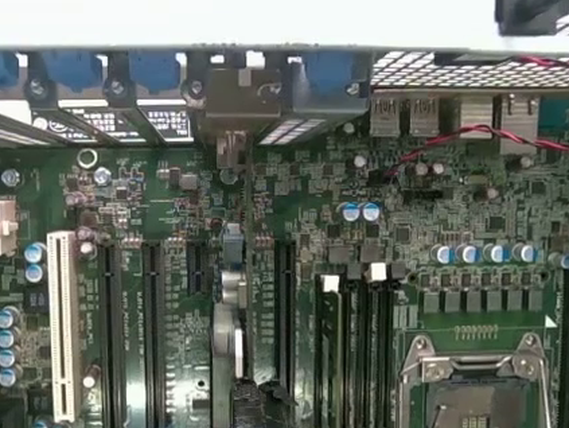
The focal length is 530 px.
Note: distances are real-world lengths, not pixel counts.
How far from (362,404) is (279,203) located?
10.6 cm

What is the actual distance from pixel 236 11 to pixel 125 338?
0.19 meters

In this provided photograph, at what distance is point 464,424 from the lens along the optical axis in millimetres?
267

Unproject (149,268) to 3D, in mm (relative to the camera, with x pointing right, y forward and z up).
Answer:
(-63, 242, -25)

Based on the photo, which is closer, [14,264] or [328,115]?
[328,115]

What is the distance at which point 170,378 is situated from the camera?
24.6cm

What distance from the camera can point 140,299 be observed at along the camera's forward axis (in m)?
0.24

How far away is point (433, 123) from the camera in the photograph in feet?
0.80

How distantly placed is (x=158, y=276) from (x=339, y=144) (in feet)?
0.34

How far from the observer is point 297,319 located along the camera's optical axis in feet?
0.83

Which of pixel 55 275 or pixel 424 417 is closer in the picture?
pixel 55 275

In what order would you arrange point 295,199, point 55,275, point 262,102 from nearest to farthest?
point 262,102
point 55,275
point 295,199

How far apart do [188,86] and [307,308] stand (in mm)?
146

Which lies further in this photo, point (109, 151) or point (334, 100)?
point (109, 151)

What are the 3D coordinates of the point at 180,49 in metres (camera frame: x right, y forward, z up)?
(-0.019, 0.097, 0.030)

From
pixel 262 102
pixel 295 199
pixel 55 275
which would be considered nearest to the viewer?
pixel 262 102

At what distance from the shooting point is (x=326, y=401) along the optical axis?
25.6cm

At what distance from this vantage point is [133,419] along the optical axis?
0.24 metres

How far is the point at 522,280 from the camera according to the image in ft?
0.88

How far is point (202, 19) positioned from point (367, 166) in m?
0.17

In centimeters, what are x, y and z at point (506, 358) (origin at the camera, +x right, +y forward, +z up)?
(10.8, 26.7, -7.1)

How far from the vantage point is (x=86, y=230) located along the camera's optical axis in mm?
229

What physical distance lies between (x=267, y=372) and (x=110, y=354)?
0.07 meters
